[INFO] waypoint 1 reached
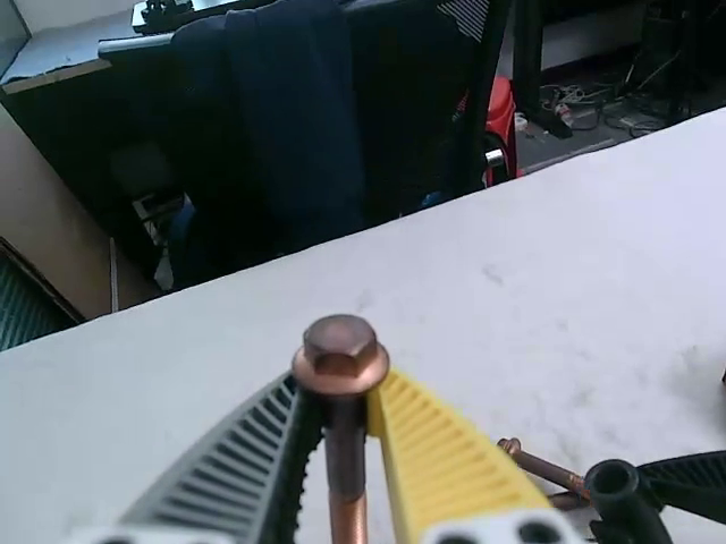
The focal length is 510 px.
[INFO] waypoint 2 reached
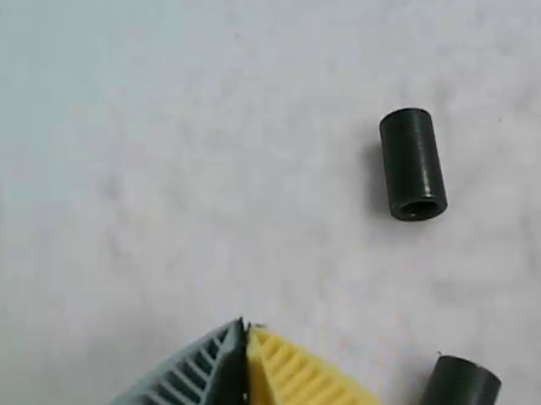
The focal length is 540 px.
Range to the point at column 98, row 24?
About 22.9 centimetres.
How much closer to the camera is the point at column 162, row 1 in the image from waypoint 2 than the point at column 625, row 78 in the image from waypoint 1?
207.9 centimetres.
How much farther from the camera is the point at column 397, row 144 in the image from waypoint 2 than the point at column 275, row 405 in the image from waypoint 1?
7.3 centimetres.
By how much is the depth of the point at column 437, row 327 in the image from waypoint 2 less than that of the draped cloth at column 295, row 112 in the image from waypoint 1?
39.4 centimetres.
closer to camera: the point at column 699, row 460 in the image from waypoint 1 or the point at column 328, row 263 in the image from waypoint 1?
The point at column 699, row 460 in the image from waypoint 1.
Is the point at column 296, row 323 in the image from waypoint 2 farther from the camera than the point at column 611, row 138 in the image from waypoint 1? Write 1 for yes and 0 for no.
0
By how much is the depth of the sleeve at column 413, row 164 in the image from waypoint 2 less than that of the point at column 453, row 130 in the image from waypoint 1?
59.5 centimetres.
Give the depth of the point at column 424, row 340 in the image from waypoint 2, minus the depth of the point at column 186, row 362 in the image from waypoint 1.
-28.5 centimetres.
